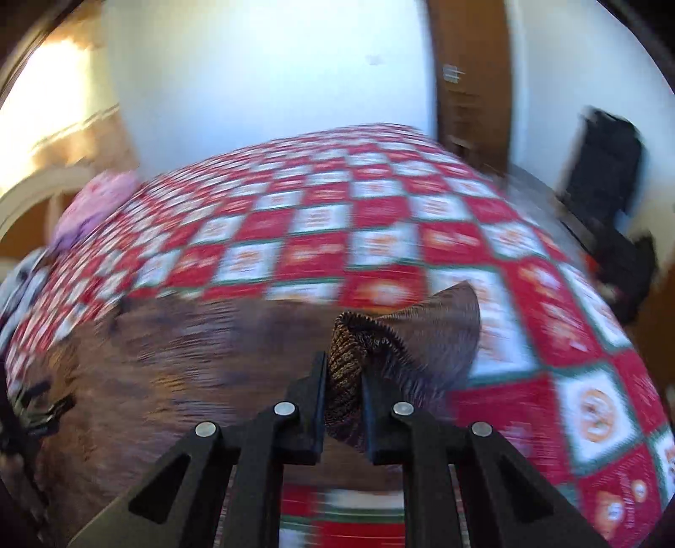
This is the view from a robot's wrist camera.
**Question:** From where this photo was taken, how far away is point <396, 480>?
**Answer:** 140 mm

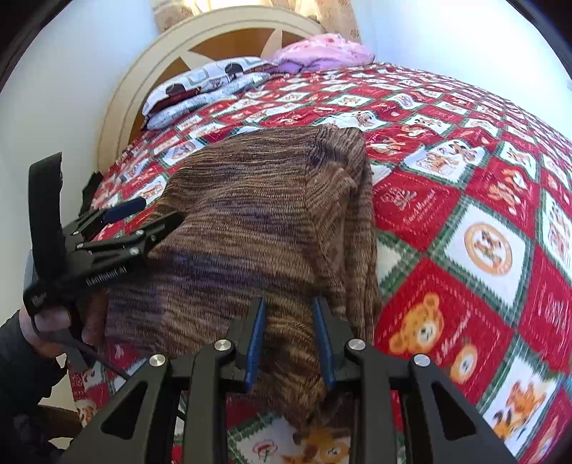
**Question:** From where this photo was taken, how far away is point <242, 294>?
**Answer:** 128 mm

